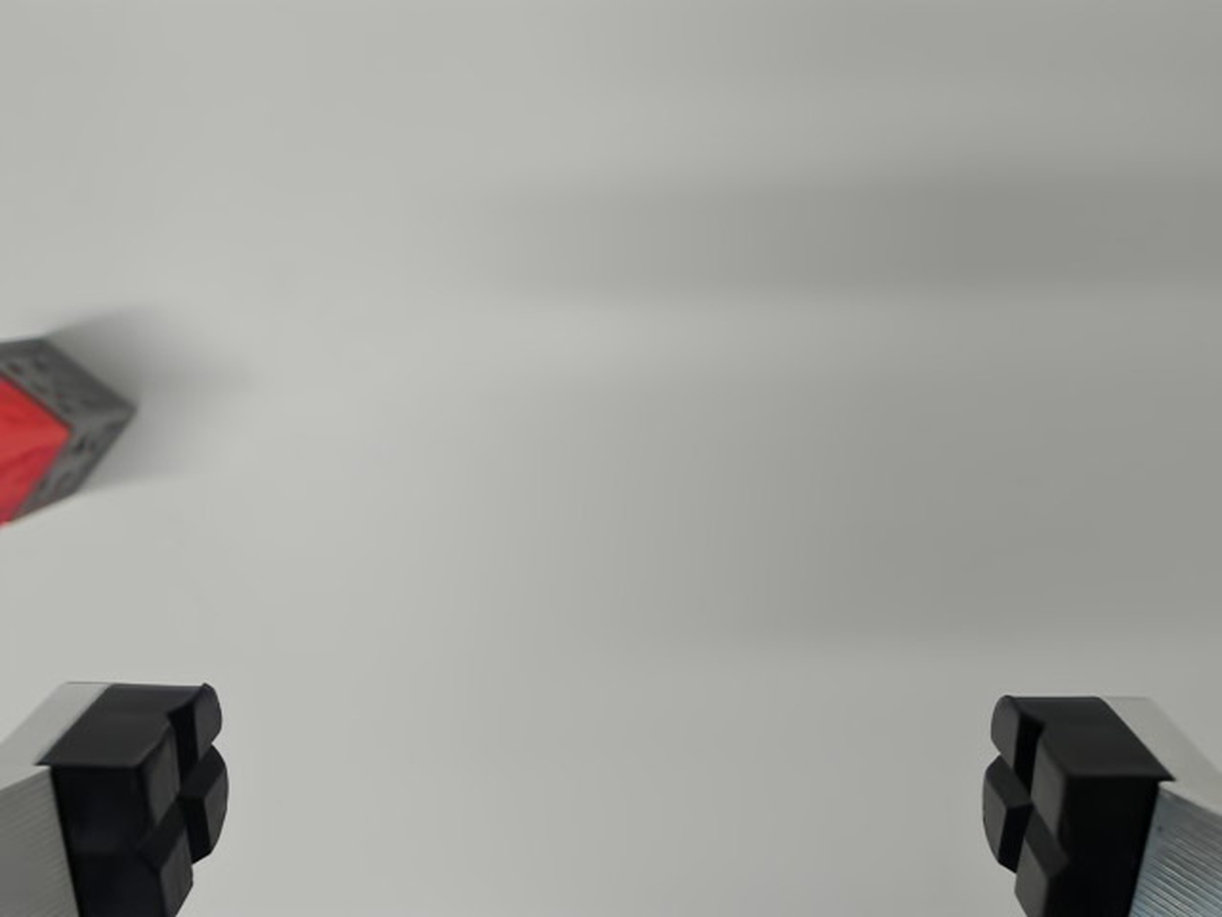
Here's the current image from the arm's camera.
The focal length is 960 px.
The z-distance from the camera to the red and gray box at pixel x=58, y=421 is 0.388 m.
